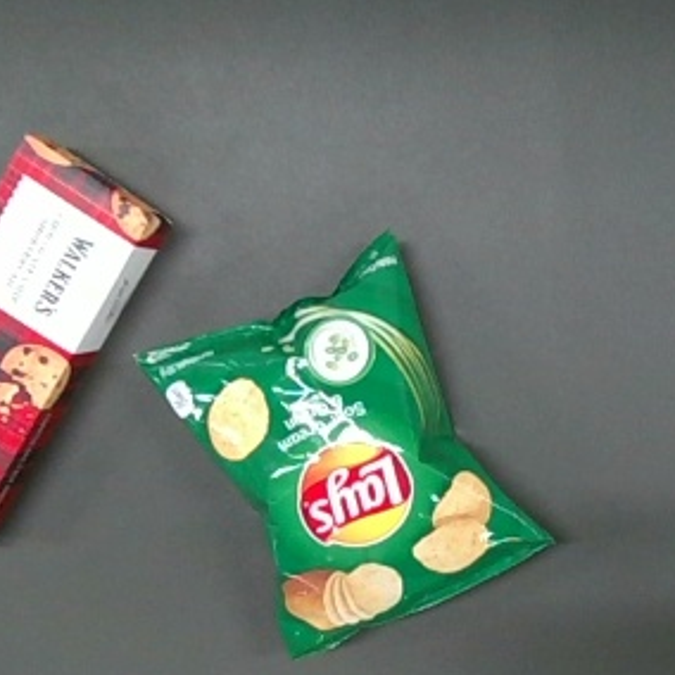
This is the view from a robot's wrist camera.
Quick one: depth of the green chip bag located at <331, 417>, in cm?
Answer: 49.9 centimetres
